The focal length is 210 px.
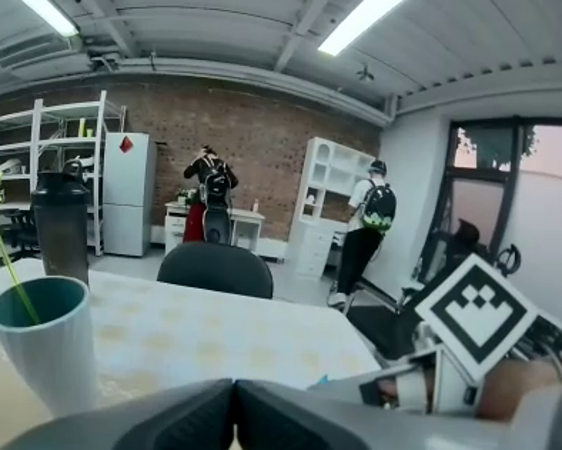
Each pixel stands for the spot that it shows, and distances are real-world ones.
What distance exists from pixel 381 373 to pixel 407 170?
11.355 ft

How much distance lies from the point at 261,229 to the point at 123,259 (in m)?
1.99

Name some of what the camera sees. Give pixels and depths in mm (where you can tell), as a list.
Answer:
- cup (54, 350): 75 mm
- star stick (3, 252)

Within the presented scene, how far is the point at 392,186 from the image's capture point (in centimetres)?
322.1

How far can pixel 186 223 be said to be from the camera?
2160mm

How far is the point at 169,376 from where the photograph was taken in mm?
179

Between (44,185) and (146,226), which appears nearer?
(44,185)

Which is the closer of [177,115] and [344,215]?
[177,115]

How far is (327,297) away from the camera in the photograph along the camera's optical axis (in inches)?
99.38

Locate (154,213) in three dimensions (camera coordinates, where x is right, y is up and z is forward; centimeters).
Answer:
(-175.8, 22.3, 273.9)

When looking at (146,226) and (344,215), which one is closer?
(146,226)

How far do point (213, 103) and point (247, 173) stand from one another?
1.07m

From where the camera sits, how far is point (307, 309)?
1.409 ft

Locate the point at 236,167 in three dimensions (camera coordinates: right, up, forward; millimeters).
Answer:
(-603, 812, 3001)

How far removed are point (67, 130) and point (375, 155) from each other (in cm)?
469.1

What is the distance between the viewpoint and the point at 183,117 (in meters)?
2.67

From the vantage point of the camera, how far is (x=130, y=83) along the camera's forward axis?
2356mm

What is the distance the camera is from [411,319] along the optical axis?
0.93m
